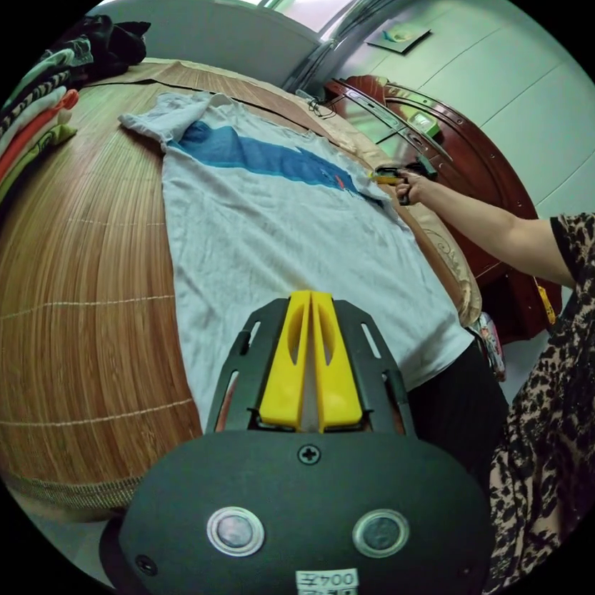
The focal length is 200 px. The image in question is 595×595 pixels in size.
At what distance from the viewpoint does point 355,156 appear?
3.047ft

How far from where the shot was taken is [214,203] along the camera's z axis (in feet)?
0.70

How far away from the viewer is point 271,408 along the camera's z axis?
6.3 centimetres

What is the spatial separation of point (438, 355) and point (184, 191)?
59.0cm

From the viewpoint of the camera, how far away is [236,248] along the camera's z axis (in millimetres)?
201

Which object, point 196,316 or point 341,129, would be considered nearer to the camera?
point 196,316

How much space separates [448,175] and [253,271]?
1.41 m

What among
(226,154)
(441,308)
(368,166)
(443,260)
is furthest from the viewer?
(368,166)

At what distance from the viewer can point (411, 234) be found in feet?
1.96

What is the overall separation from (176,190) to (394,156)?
1460 mm

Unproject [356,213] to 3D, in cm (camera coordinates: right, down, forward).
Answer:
(13.1, -18.9, 42.0)

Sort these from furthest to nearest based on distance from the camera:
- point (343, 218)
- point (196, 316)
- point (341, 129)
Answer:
1. point (341, 129)
2. point (343, 218)
3. point (196, 316)

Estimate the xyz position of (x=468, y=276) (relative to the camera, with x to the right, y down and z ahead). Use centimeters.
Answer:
(86.5, -10.9, 78.5)

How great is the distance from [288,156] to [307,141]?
26.7 cm

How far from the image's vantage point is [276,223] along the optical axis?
256mm

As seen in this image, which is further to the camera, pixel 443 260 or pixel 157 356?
pixel 443 260

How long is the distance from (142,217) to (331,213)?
0.31 metres

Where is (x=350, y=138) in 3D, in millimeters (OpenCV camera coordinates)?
(336, -1059, 1064)

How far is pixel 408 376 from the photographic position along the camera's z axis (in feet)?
1.11

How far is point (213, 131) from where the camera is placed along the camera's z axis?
0.998ft

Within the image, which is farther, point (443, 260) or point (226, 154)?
point (443, 260)

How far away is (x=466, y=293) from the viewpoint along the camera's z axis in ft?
2.43

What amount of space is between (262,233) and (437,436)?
23.32 inches
